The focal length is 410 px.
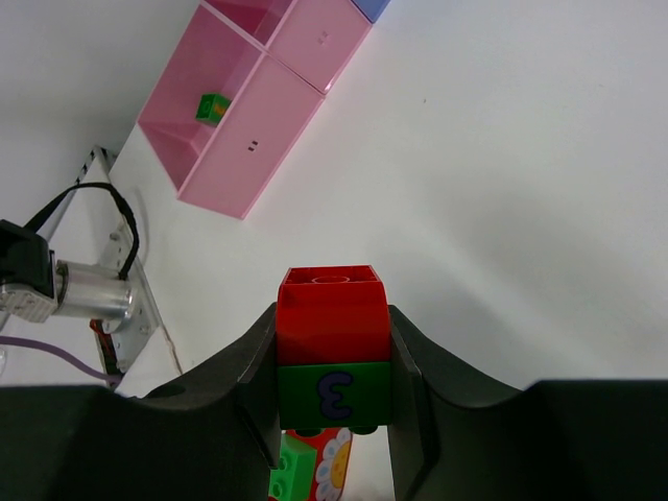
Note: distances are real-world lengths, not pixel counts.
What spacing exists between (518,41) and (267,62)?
18.8 cm

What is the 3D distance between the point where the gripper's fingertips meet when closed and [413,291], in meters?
0.15

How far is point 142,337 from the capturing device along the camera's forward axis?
18.92 inches

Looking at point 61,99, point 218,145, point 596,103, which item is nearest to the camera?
point 596,103

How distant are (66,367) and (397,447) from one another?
0.66 metres

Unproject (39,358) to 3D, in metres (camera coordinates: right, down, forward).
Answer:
(-0.509, 0.173, 0.683)

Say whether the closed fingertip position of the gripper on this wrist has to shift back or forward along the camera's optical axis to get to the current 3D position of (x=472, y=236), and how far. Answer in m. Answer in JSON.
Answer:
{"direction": "forward", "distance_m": 0.118}

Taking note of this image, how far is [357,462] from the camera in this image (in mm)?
284

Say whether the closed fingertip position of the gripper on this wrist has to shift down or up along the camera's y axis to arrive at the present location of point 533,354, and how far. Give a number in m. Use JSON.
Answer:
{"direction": "down", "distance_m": 0.034}

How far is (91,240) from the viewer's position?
2.080 feet

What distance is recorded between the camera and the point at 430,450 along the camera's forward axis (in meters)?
0.07

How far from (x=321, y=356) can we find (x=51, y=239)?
32.76 inches

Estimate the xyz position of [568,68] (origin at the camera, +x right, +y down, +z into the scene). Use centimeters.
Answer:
(14.0, -11.6, 25.1)

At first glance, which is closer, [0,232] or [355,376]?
[355,376]

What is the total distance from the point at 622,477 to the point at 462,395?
4.1 centimetres

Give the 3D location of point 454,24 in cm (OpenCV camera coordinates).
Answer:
(8.6, -17.6, 31.0)

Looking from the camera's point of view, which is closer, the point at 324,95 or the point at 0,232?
the point at 324,95

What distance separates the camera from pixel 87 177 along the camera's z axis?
2.298 feet

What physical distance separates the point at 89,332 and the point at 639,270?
638 millimetres

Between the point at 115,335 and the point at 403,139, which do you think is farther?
the point at 115,335

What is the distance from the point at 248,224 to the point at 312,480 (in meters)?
0.24

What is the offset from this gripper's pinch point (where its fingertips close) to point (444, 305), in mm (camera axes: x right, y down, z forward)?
(70, 11, 120)

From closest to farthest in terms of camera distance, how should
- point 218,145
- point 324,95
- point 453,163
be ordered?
point 453,163, point 218,145, point 324,95

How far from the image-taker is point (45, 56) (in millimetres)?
615

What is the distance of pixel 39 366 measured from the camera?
0.68 m

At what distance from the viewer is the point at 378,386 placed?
112 mm

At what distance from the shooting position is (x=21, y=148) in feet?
2.23
